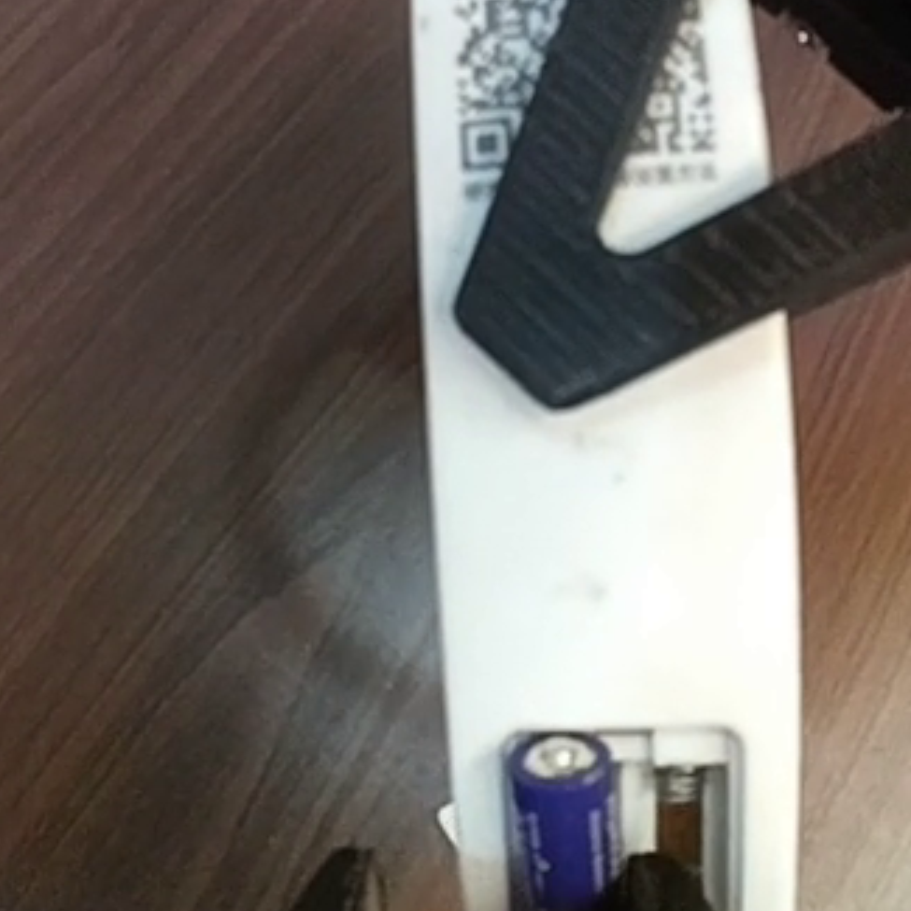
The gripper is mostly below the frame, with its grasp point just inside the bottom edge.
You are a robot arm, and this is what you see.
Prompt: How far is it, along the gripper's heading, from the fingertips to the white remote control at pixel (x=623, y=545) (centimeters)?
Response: 1.1 centimeters more.

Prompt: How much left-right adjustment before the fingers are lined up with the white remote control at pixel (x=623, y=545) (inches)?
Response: Roughly 0.4 inches to the right.

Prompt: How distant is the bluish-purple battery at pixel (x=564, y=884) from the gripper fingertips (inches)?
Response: Approximately 0.6 inches.

